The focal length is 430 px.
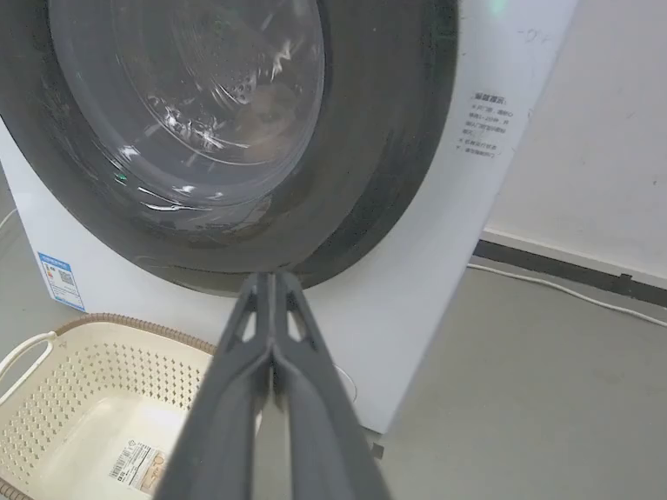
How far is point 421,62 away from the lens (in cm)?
28.9

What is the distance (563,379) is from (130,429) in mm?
714

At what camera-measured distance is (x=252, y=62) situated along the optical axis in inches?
15.52

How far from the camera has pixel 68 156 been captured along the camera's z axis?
0.450 m

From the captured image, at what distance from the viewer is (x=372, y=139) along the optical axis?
0.329 meters

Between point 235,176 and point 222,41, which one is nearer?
point 222,41

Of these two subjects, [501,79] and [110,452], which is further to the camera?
[110,452]

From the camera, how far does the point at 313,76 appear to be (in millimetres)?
372

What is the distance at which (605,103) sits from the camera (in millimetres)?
798

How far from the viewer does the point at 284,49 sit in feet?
1.225

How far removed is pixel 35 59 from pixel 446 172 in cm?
43.3

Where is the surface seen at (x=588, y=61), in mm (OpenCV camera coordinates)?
(415, -311, 769)

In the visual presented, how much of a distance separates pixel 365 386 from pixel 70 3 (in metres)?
0.555

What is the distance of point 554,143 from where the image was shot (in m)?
0.855

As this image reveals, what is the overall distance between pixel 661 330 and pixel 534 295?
236 mm

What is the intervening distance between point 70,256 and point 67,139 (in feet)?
0.752

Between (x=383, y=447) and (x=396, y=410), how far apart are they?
3.74 inches

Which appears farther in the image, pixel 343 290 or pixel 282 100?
pixel 343 290

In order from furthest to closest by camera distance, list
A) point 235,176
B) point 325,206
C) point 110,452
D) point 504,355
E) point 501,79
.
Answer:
point 504,355
point 110,452
point 235,176
point 325,206
point 501,79

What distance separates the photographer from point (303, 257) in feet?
1.332

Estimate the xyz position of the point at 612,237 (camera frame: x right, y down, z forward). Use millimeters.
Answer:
(542, -23, 922)

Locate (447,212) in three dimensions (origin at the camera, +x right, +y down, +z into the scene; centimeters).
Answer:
(9.7, -3.2, 39.2)

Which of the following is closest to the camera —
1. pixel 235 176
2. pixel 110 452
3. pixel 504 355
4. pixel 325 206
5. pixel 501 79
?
pixel 501 79
